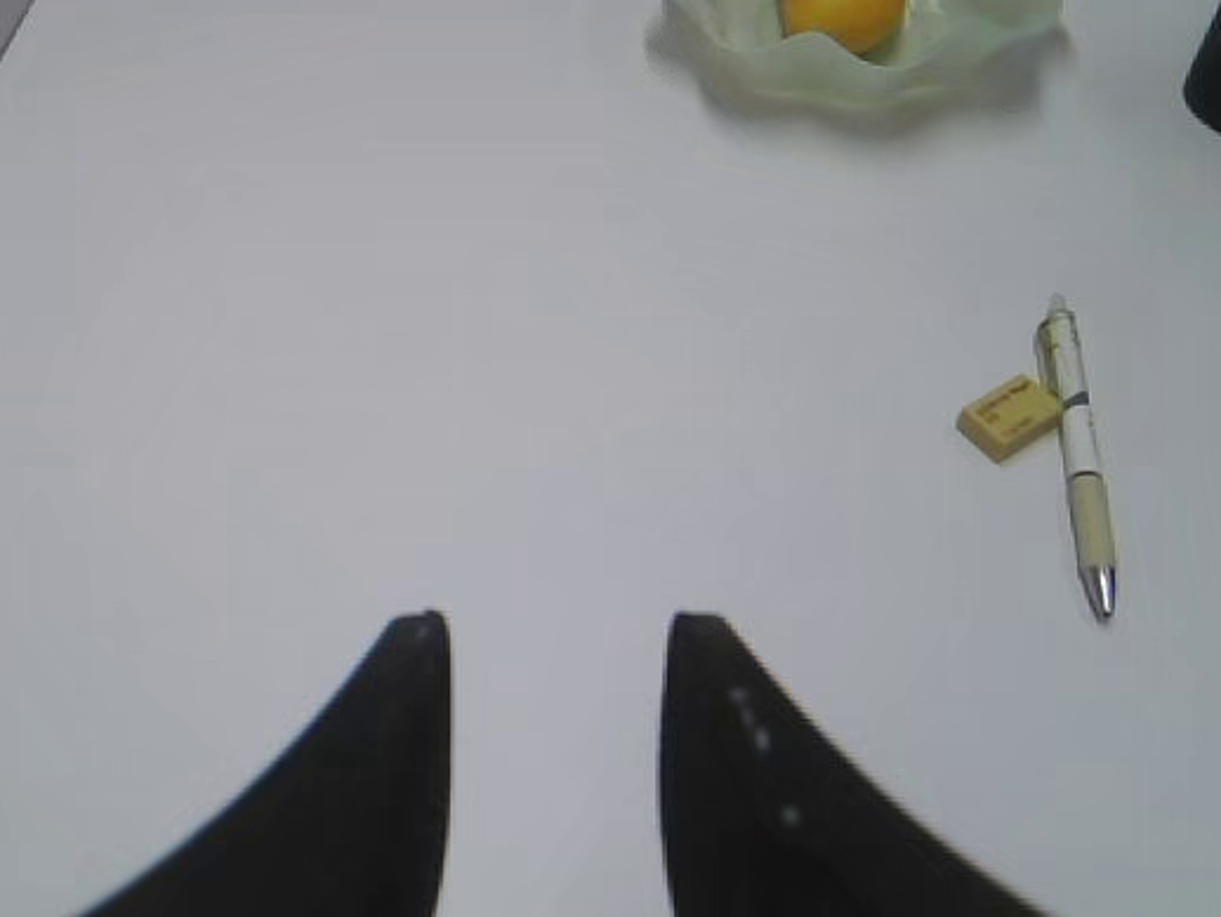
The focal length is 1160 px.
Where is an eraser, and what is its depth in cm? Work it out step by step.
Location: (1012, 416)
Opposite edges: (972, 441), (1047, 391)
Apparent size = sqrt((1047 - 972)**2 + (441 - 391)**2) = 90 px
Real size ~ 3.4 cm
Depth = focal length * real size / apparent size = 1160 * 3.4 / 90 = 43.8 cm
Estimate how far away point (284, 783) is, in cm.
8.5
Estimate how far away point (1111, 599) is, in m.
0.383
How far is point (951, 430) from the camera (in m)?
0.436
